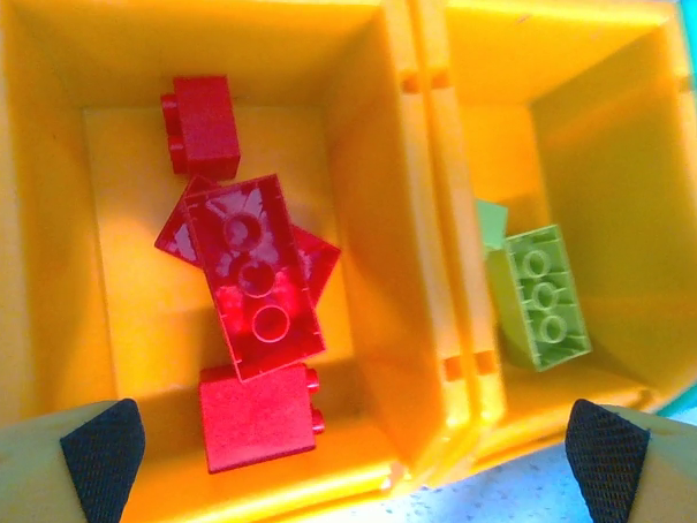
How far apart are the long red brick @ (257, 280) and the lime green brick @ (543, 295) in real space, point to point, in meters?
0.143 meters
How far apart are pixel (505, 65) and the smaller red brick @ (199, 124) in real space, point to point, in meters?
0.128 meters
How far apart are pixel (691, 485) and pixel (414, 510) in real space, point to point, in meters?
0.171 meters
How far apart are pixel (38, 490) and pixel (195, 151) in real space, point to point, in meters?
0.120 meters
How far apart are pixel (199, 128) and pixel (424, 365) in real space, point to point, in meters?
0.113 meters
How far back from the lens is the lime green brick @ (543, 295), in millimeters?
218 millimeters
